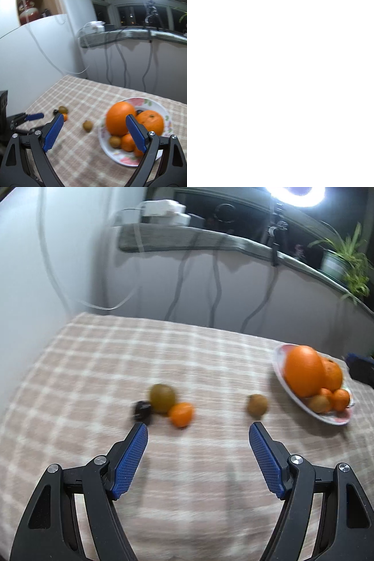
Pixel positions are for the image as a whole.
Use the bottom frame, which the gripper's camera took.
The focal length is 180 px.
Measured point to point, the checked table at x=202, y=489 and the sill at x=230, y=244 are 0.49 m apart.
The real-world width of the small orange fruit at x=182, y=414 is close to 0.03 m.
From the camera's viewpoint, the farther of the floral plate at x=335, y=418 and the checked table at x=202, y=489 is the floral plate.
